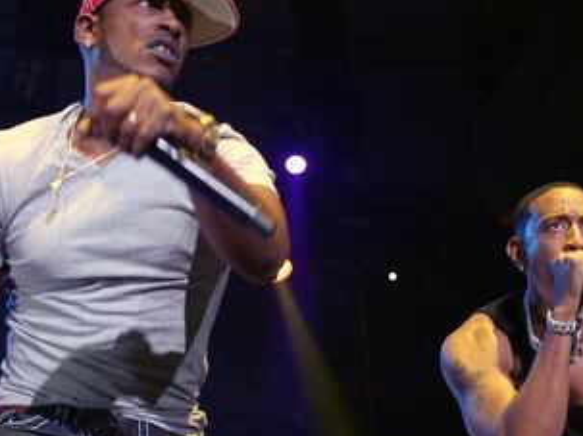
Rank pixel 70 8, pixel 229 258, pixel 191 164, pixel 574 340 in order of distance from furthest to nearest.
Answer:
pixel 70 8, pixel 574 340, pixel 229 258, pixel 191 164

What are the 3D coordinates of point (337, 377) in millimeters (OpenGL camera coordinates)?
(461, -1594, -11090)

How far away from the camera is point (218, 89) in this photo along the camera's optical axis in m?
11.9

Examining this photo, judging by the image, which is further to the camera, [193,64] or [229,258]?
[193,64]

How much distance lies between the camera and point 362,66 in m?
12.5

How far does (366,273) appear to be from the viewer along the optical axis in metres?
10.5

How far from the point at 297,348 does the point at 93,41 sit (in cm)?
894

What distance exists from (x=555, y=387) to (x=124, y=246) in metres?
1.24

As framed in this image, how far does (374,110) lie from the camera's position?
40.8 feet

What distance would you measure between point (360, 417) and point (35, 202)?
29.1 ft

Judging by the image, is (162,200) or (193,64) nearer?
(162,200)

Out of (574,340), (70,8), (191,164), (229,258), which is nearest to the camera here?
(191,164)

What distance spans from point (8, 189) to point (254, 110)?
9.82 m

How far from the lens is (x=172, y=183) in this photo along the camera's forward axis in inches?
82.1

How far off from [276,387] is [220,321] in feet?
2.83

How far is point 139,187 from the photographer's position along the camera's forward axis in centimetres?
208

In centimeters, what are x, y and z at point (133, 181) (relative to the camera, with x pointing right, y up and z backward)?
(-29, 7, -209)

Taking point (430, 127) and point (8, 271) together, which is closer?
point (8, 271)

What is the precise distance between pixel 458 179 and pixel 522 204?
8.75 meters

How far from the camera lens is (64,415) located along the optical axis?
1.97 m

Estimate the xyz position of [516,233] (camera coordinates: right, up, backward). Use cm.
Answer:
(71, -5, -350)

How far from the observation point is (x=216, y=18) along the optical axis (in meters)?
2.34

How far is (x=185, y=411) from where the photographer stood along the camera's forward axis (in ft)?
6.85
